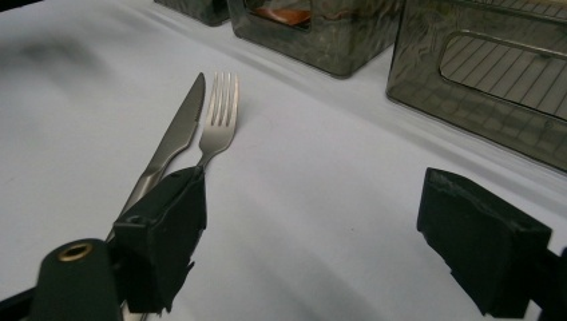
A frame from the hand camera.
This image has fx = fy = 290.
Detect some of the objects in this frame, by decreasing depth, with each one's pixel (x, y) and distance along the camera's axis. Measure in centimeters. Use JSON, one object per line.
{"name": "transparent gray plastic bin", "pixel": [494, 70], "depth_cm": 23.4}
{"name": "transparent gray plastic bin", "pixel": [337, 38], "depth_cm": 22.0}
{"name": "silver table knife", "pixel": [183, 126], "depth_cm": 21.3}
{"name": "silver fork", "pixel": [218, 133], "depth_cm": 20.6}

